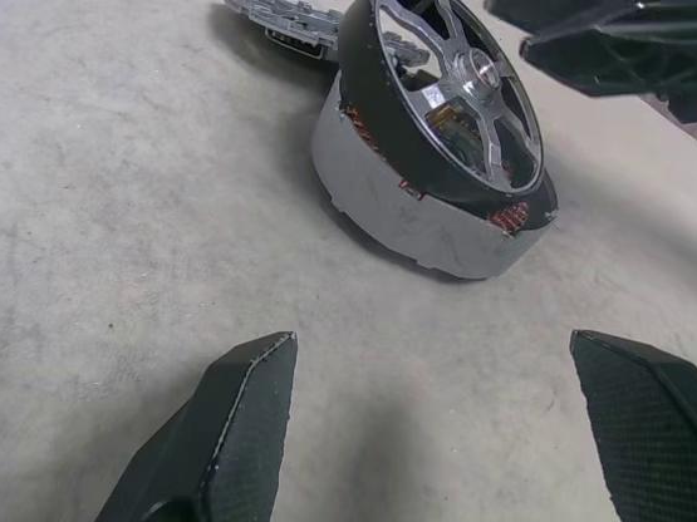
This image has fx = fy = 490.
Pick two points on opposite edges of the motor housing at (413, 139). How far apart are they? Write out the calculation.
Real size ≈ 7.2 cm
Edge pixels: (312, 139), (541, 139)
Apparent size = 541 − 312 = 229 px
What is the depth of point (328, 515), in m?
0.088
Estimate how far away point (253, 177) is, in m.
0.133
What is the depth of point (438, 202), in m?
0.125
